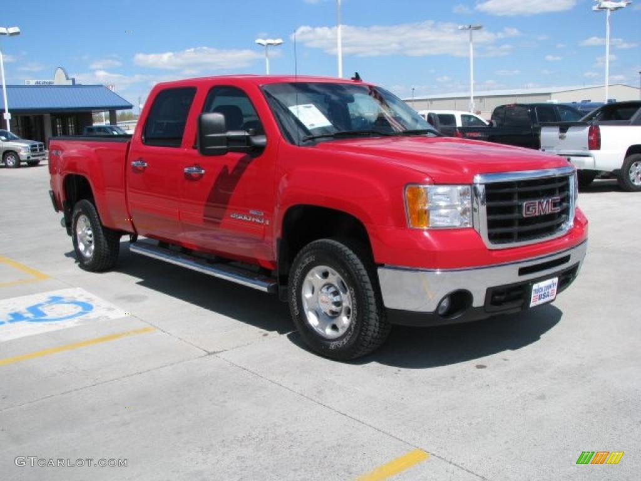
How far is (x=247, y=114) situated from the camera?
559 cm

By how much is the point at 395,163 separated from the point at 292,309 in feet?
4.67

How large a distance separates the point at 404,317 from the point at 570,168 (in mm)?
1813

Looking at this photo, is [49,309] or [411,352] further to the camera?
[49,309]

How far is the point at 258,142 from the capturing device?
523 centimetres

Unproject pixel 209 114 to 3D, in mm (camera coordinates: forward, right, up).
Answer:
(5105, -837, 950)

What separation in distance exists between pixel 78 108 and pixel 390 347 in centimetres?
4487

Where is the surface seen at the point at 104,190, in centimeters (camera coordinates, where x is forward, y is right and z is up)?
(732, -234, 54)

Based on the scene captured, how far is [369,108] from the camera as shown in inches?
231

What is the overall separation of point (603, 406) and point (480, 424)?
802 millimetres

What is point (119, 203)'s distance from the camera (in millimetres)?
7102

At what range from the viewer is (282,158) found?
5102 mm

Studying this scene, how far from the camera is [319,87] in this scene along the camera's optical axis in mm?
5801

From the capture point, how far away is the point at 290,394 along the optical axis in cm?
436

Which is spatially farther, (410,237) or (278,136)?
(278,136)

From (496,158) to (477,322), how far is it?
1734 mm

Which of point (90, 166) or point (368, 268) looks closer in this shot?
point (368, 268)

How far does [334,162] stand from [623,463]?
255 cm

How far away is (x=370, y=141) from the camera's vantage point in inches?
205

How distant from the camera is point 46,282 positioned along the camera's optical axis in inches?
301

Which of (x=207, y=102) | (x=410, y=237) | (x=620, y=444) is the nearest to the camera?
(x=620, y=444)

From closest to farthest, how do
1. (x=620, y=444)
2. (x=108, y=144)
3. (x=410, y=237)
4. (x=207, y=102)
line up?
(x=620, y=444)
(x=410, y=237)
(x=207, y=102)
(x=108, y=144)

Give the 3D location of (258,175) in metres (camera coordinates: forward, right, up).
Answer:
(5.29, -0.49, 0.51)
